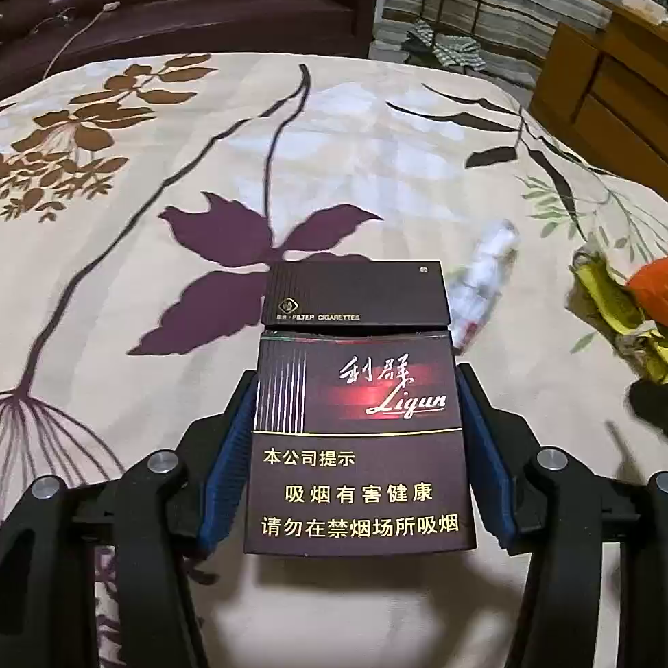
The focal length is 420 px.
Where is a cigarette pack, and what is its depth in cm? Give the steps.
Pixel: (356, 432)
Endpoints: (254, 408), (460, 408)
Apparent span = 460 - 254 = 206 px
Actual span ≈ 5.3 cm
Depth = focal length · actual span / apparent span = 420 · 5.3 / 206 = 10.8 cm
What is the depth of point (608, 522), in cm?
6.1
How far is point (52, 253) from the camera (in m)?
0.17
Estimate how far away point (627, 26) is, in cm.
106.3
